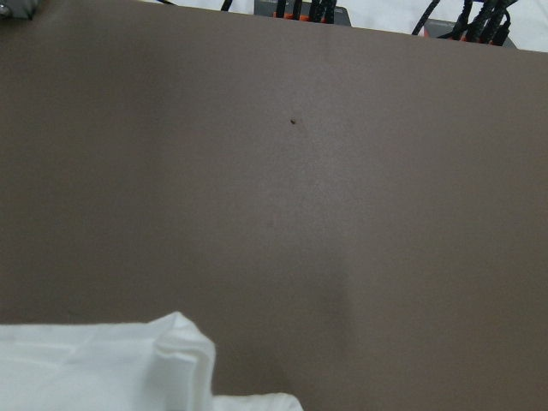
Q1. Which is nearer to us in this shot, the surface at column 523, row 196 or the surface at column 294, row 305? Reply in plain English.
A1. Looks like the surface at column 294, row 305.

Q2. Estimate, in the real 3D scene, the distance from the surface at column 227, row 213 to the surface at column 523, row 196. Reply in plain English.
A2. Around 18.8 centimeters.

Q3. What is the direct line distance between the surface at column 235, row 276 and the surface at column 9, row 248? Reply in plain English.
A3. 11.1 centimeters or so.

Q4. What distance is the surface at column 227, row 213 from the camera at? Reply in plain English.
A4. 21.7 centimeters from the camera.

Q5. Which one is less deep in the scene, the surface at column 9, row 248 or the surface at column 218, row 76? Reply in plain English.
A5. the surface at column 9, row 248

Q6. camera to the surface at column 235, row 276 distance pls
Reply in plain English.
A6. Approximately 20.5 centimeters.

